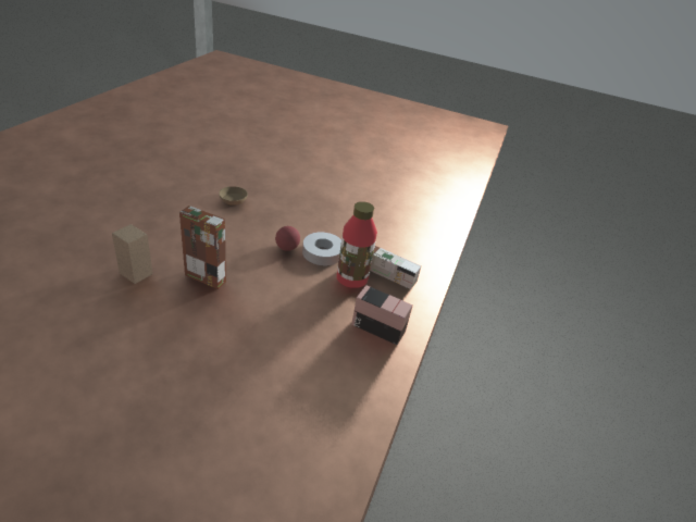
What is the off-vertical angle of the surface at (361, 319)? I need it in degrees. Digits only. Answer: 0
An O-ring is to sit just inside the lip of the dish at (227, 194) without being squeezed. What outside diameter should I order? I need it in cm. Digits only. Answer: 5.1
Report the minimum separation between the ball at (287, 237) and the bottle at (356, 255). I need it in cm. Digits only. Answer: 8.0
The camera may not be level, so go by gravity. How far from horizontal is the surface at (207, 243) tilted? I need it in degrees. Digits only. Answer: 90
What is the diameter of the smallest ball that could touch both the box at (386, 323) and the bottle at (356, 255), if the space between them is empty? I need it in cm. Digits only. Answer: 5.6
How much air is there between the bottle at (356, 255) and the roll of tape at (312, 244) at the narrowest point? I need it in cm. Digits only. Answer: 1.6
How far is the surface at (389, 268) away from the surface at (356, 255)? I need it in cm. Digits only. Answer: 8.0
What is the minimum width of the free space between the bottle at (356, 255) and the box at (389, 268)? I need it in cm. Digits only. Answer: 0.7
